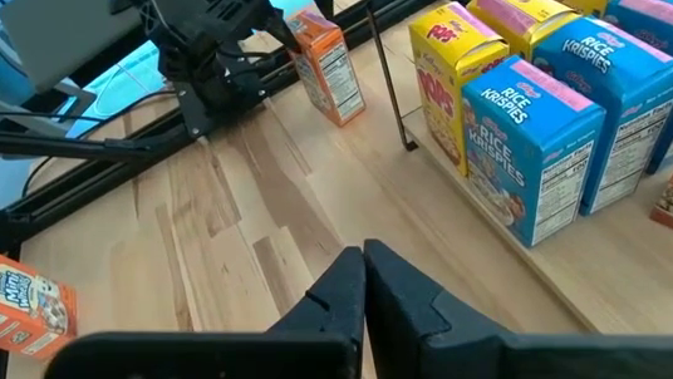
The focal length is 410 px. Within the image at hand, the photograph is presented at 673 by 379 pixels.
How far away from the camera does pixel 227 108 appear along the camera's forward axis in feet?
1.885

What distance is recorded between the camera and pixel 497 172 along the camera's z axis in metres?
0.282

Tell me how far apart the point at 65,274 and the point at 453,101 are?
20.37 inches

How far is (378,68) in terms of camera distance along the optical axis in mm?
565

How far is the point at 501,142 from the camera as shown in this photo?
10.03 inches

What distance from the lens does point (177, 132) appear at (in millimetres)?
581

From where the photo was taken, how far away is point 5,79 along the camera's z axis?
155.7 cm

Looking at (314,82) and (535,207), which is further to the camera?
(314,82)

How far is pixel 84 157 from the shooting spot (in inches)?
20.94

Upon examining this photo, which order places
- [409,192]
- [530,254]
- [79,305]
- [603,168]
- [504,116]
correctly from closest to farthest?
[504,116] → [603,168] → [530,254] → [409,192] → [79,305]

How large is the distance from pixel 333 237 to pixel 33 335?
0.330 metres

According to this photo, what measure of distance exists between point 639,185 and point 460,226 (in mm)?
143

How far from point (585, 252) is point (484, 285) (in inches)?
3.37

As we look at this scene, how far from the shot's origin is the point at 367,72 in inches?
22.32

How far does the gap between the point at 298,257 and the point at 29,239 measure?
0.435m

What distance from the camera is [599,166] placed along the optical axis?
266 mm

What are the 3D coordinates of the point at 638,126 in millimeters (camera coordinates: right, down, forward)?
(179, -38, 244)

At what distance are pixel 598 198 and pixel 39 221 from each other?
2.222 ft

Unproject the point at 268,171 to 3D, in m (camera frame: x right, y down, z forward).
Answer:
(-0.087, -0.023, 0.513)

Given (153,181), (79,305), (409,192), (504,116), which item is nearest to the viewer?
(504,116)

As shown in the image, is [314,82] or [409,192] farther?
[314,82]

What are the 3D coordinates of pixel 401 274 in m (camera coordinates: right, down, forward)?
(0.013, 0.017, 0.083)

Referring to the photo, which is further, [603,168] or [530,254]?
[530,254]
